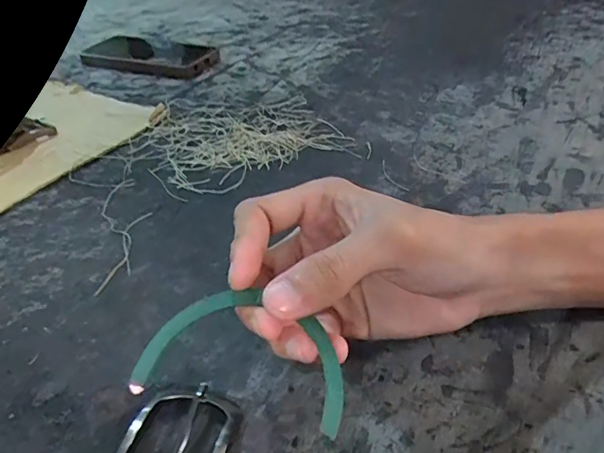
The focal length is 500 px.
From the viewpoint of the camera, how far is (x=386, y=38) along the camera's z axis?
2.090ft

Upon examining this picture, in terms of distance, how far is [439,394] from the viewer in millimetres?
239

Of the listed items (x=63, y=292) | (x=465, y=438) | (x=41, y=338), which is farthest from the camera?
(x=63, y=292)

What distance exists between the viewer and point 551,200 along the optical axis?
35.8 centimetres

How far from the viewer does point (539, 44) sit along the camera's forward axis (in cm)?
64.3

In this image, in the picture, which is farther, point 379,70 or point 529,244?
point 379,70

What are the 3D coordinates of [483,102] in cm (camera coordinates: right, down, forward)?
(18.1, -12.3, 49.4)

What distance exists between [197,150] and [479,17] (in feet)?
1.535

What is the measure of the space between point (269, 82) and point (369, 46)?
0.536 ft

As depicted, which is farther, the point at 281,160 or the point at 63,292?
the point at 281,160

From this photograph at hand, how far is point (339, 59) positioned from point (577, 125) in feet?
0.879

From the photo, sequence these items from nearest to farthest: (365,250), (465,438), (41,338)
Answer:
(365,250), (465,438), (41,338)

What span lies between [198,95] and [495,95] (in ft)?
1.013

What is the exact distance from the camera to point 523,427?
0.223 m

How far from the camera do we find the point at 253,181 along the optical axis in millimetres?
394

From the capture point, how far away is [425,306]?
232 mm

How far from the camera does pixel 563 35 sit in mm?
680

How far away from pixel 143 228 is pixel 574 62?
53.8 centimetres

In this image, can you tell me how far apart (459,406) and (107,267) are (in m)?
0.222

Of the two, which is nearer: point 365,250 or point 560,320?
point 365,250

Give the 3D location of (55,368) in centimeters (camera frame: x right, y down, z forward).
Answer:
(-12.6, 7.3, 25.5)

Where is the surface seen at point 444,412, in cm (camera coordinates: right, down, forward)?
(6.6, 8.7, 23.2)

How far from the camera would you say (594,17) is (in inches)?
27.60
